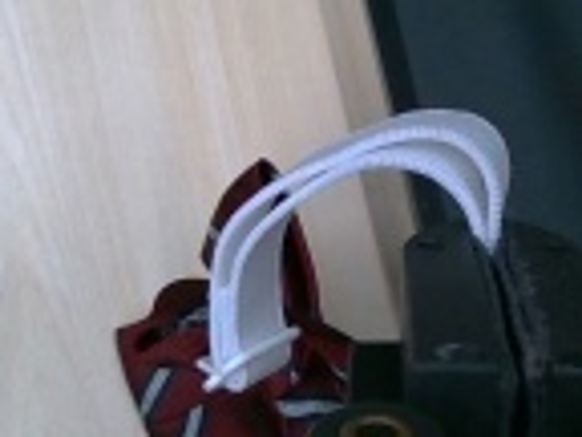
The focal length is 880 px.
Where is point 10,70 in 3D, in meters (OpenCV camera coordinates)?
(-0.090, -0.048, 0.299)

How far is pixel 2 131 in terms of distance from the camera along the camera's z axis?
29.7 centimetres

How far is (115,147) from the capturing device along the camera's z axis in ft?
0.965

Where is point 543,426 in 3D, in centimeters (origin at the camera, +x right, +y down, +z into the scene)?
(2.2, 1.8, 7.5)

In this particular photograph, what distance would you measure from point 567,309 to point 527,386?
0.011 meters

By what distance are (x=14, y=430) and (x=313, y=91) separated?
0.469 ft

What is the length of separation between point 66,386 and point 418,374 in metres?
0.226

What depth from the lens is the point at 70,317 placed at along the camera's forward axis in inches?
11.32

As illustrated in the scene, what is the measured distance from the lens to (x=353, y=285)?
284mm

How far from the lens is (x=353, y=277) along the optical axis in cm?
28.5

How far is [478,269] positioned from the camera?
3.76 inches

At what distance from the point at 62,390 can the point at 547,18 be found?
0.652 feet

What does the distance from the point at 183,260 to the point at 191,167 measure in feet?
0.100

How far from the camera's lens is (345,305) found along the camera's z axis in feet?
0.930

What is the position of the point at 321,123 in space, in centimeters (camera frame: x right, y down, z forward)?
(1.1, -3.1, 29.2)

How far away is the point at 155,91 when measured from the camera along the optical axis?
0.971ft

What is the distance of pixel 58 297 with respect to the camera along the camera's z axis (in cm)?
28.8

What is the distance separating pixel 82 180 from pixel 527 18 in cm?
15.6
